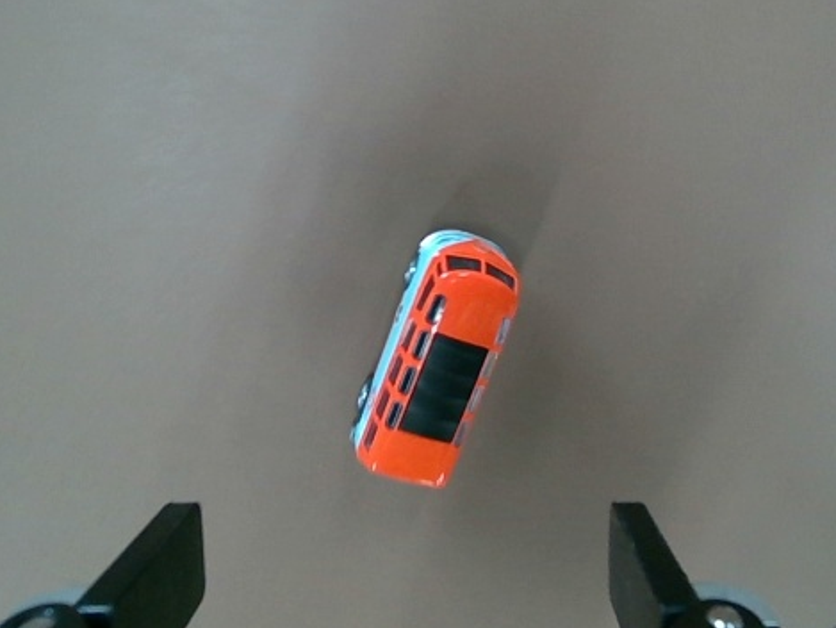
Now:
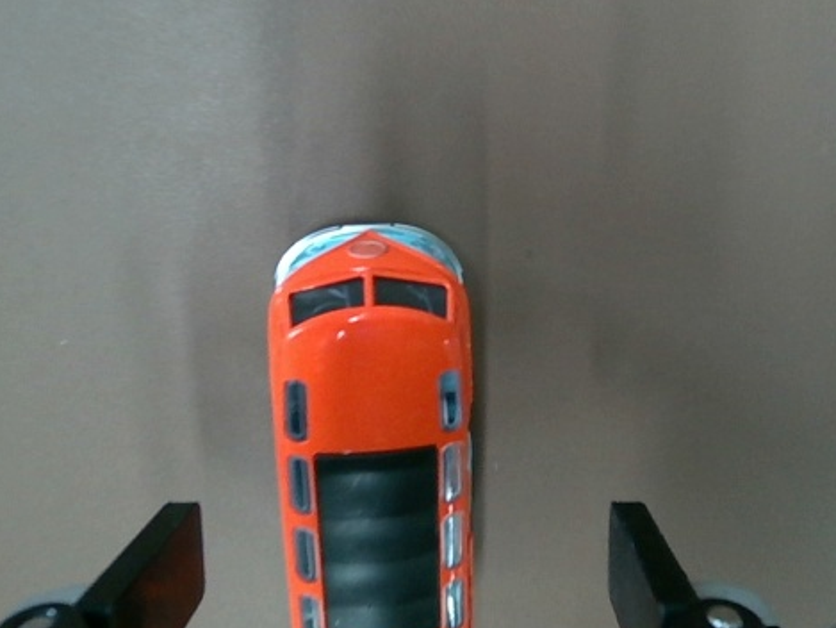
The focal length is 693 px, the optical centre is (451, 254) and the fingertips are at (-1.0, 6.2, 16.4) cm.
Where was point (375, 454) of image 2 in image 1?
[462, 342]
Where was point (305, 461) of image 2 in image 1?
[429, 333]
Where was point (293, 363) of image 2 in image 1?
[443, 287]
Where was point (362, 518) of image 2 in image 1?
[441, 369]
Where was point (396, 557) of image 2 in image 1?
[448, 395]
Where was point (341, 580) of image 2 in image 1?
[418, 398]
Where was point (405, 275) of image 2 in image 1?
[498, 266]
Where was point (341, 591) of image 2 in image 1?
[415, 404]
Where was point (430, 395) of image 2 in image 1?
[496, 324]
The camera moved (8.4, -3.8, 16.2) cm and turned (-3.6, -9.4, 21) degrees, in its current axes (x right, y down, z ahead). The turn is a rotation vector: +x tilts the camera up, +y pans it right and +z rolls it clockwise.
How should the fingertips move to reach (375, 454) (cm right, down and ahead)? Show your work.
Same point in image 1: (462, 342)
Lens distortion: small
With the camera's turn undone = (462, 342) rotated by (3.6, 9.4, -21) degrees = (598, 269)
Shift in x = 598 - 375 = 223 px
Pixels from centre = 598 - 451 = 147 px
Depth = (focal length · move right - pixels from centre · move ahead) / shift = (693 · 8.4 - 147 · 16.2) / 223 = (5821.2 - 2381.4) / 223 = 3439.8 / 223 = 15.4 cm
Right of the camera = (x - centre x) · depth / focal length = (375 - 451) · 15.4 / 693 = -1.7 cm
Down from the camera = (y - centre y) · depth / focal length = (454 - 254) · 15.4 / 693 = 4.4 cm
Offset = (right, down, depth) - fingertips = (-1.7, 4.4, 15.4) - (-1.0, 6.2, 16.4) = (-0.7, -1.8, -1.0) cm
Between the fingers? no
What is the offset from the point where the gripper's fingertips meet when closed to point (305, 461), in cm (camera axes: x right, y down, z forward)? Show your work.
Same point in image 1: (429, 333)
Lens distortion: small
With the camera's turn undone = (429, 333) rotated by (3.6, 9.4, -21) degrees = (563, 273)
Shift in x = 563 - 305 = 258 px
Pixels from centre = 563 - 451 = 112 px
Depth = (focal length · move right - pixels from centre · move ahead) / shift = (693 · 8.4 - 112 · 16.2) / 258 = (5821.2 - 1814.4) / 258 = 4006.8 / 258 = 15.5 cm
Right of the camera = (x - centre x) · depth / focal length = (305 - 451) · 15.5 / 693 = -3.3 cm
Down from the camera = (y - centre y) · depth / focal length = (461 - 254) · 15.5 / 693 = 4.6 cm
Offset = (right, down, depth) - fingertips = (-3.3, 4.6, 15.5) - (-1.0, 6.2, 16.4) = (-2.3, -1.6, -0.9) cm
Between the fingers? maybe
